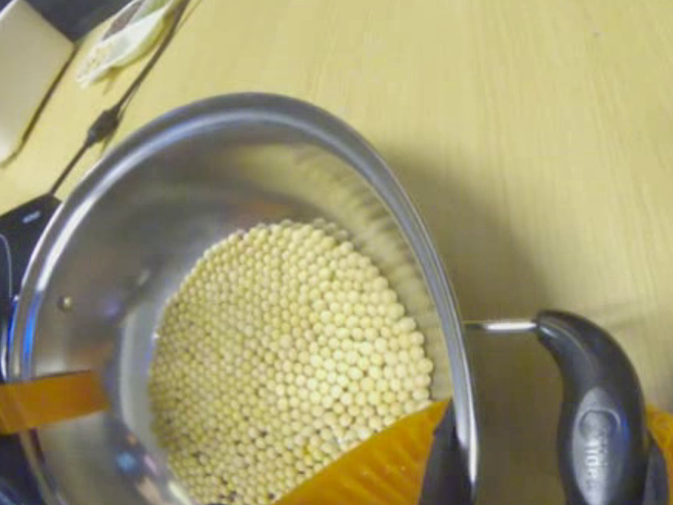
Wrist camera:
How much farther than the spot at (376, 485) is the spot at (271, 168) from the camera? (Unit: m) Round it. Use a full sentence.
The distance from the camera to the spot at (271, 168) exceeds that to the spot at (376, 485) by 0.12 meters.
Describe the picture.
A shiny metal pot with a black handle holds many small, round, pale yellow beans on a light wood-look table, with orange gripper fingers reaching over it.
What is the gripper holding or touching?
Unclear, but its fingers are at the pot
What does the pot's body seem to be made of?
Shiny metal, likely stainless steel
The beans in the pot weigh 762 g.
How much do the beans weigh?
762 g
